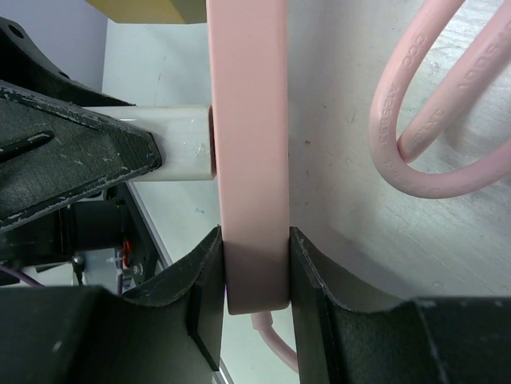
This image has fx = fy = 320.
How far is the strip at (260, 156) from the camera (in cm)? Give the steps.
Real size ≈ 2.6 cm
Edges: (216, 157), (287, 156)
Apparent size = sqrt((287 - 216)^2 + (157 - 156)^2) = 71 px
Distance from the camera = focal length * real size / apparent size = 320 * 2.6 / 71 = 11.7 cm
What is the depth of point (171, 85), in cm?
30.4
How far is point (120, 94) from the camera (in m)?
0.450
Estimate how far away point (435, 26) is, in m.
0.071
